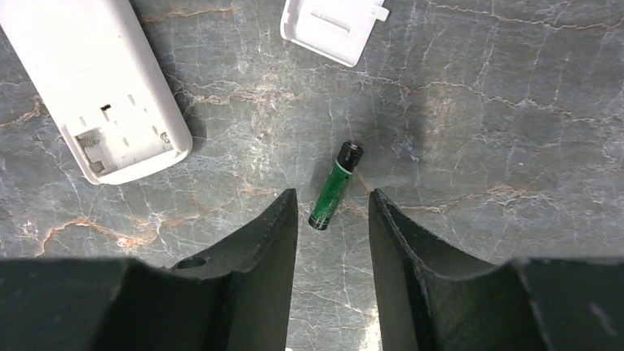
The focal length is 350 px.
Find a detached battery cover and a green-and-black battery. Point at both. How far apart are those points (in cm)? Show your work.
Detached battery cover: at (339, 4), depth ≈ 14.3 cm
Green-and-black battery: at (335, 186), depth ≈ 16.1 cm
Offset in the image plane ≈ 7.6 cm
Depth offset = 16.1 − 14.3 = 1.8 cm
Total distance = √(offset in the image plane² + depth offset²) = √(7.6² + 1.8²) = 7.8 cm
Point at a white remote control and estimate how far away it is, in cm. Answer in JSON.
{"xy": [90, 65], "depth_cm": 14.9}
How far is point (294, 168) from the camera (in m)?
0.168
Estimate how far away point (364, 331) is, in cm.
18.7
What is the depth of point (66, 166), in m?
0.184
